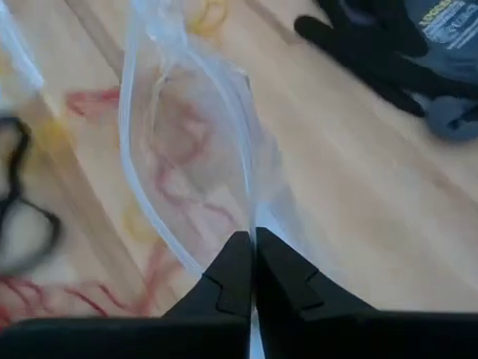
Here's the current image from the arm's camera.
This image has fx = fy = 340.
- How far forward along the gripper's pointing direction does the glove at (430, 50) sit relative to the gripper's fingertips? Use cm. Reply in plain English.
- The glove at (430, 50) lies ahead of the gripper tips, along the gripper axis, by 18.5 cm.
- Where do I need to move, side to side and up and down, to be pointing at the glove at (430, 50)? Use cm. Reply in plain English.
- The gripper is lined up with the glove at (430, 50) once it moves 15.3 cm to the right and 6.4 cm up.
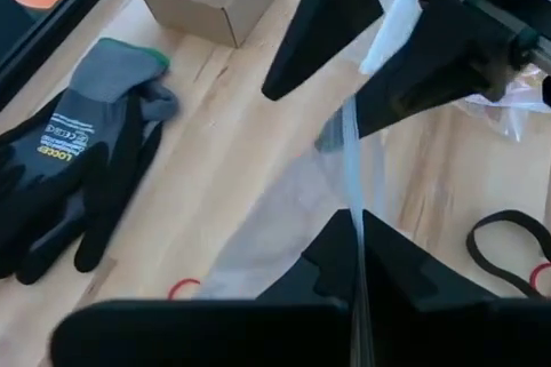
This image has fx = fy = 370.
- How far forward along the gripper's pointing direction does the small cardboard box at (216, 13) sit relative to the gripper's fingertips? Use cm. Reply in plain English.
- The small cardboard box at (216, 13) lies ahead of the gripper tips, along the gripper axis, by 27.3 cm.
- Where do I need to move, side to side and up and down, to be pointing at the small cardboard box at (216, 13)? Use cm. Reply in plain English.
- The gripper is lined up with the small cardboard box at (216, 13) once it moves 10.9 cm to the left and 7.1 cm up.
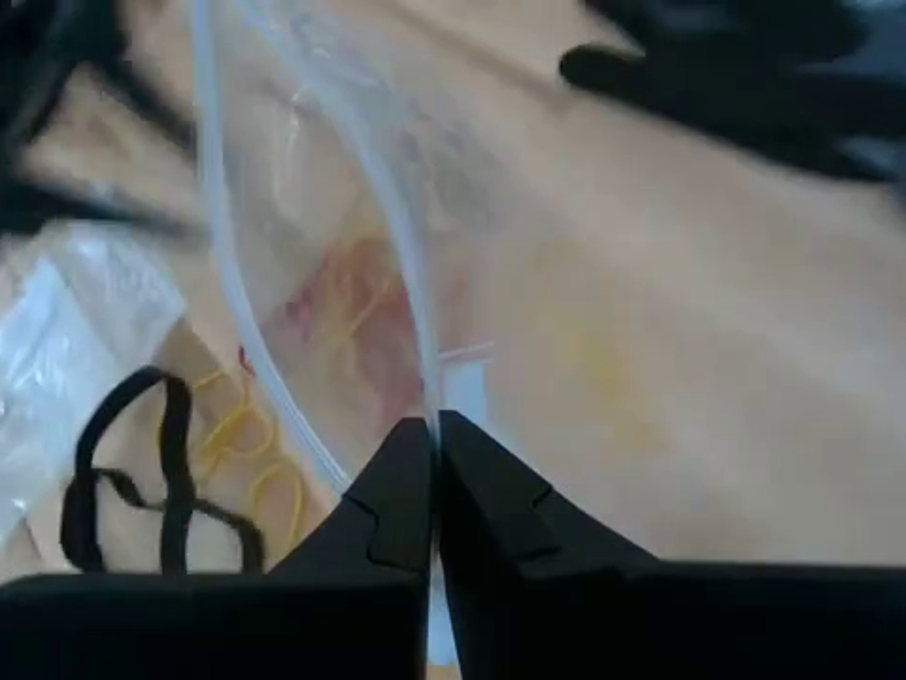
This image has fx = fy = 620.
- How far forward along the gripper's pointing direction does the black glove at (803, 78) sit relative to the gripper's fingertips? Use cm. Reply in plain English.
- The black glove at (803, 78) lies ahead of the gripper tips, along the gripper axis, by 14.1 cm.
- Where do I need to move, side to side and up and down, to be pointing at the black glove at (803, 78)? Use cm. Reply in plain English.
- The gripper is lined up with the black glove at (803, 78) once it moves 14.5 cm to the right and 6.7 cm up.
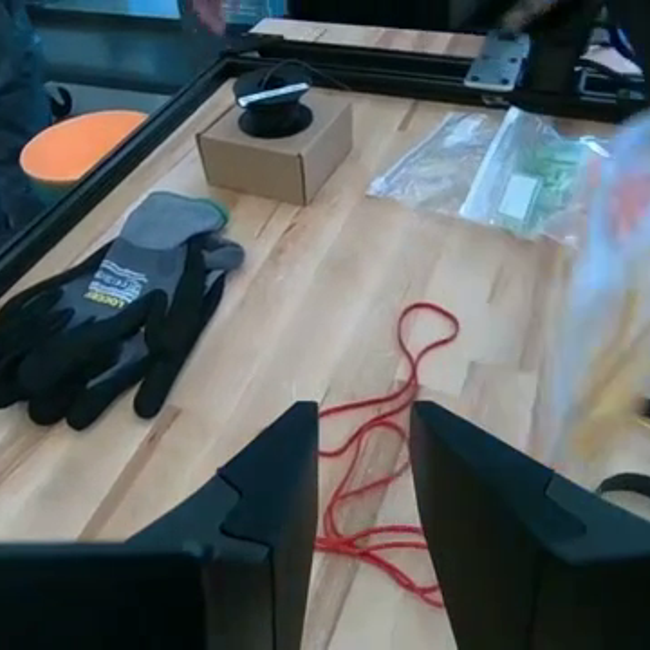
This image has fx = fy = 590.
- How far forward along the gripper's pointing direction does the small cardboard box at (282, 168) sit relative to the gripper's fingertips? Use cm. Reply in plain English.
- The small cardboard box at (282, 168) lies ahead of the gripper tips, along the gripper axis, by 41.9 cm.
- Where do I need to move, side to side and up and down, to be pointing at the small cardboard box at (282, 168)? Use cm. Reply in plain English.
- The gripper is lined up with the small cardboard box at (282, 168) once it moves 4.1 cm to the left and 1.4 cm up.
